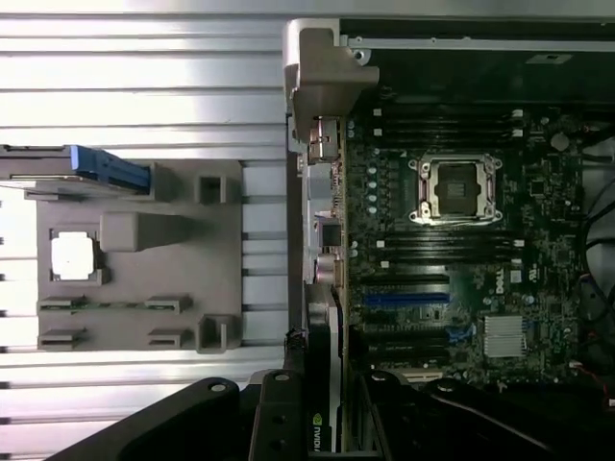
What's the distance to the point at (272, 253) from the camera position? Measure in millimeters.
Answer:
That's 417 mm.
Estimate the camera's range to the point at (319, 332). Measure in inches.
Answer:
The point at (319, 332) sits about 5.4 in away.
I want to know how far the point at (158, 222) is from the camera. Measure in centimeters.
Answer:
32.1 cm, roughly.
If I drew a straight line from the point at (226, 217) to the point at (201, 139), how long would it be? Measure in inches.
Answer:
Looks like 3.5 in.
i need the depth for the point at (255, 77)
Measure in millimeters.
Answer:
Around 409 mm.
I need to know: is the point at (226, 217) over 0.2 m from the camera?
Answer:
yes
